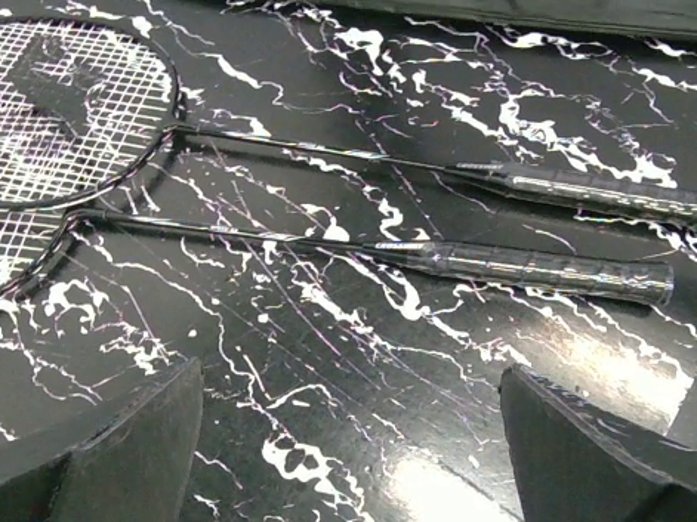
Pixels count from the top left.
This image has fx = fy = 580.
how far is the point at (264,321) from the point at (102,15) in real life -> 327 mm
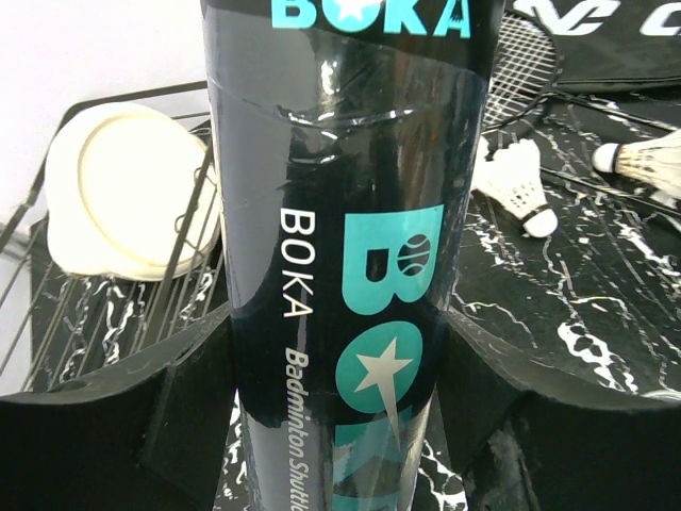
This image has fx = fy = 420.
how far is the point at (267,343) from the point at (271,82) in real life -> 59 mm
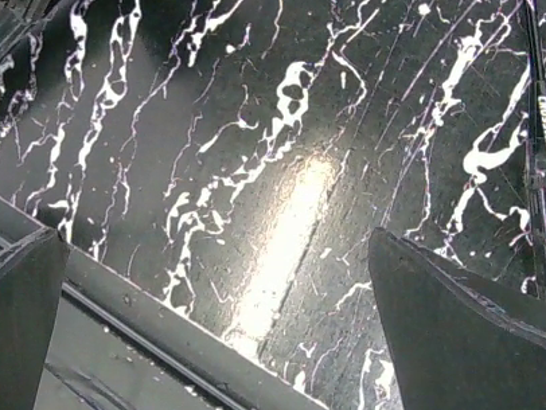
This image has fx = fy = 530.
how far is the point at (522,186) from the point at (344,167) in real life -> 102 mm
